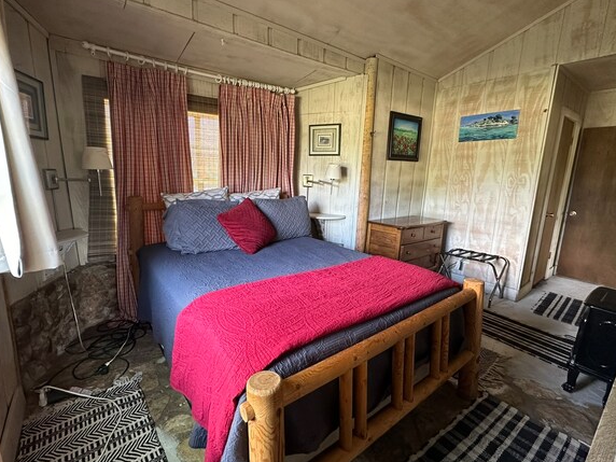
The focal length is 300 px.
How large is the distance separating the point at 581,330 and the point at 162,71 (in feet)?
11.4

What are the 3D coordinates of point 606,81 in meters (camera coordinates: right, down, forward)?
(3.01, -1.51, 3.19)

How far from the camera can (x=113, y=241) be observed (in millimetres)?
2466

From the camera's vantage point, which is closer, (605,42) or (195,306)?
(195,306)

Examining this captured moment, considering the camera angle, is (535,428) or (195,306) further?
(535,428)

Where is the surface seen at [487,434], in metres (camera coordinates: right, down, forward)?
(0.91, 1.03, 1.58)

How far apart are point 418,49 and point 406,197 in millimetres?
1502

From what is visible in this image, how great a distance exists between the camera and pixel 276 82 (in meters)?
3.14

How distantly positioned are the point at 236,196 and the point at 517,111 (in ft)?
9.31

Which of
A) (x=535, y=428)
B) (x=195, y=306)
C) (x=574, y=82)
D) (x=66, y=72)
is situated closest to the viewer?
(x=195, y=306)

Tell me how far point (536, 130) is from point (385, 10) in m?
1.84

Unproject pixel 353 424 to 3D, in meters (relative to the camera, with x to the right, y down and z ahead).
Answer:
(0.18, 0.78, 1.23)

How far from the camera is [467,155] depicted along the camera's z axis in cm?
342

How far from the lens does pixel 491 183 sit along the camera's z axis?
3285 millimetres

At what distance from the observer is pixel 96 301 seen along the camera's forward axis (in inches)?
93.4

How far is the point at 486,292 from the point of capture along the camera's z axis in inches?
134

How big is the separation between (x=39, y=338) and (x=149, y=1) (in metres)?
2.12

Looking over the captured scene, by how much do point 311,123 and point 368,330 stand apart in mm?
2657

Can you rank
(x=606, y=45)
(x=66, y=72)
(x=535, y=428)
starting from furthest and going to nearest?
(x=606, y=45) > (x=66, y=72) > (x=535, y=428)

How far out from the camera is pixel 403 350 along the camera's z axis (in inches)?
51.4

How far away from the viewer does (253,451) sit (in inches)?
34.5

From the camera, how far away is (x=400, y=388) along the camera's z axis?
1351 mm

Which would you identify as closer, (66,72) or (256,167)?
(66,72)
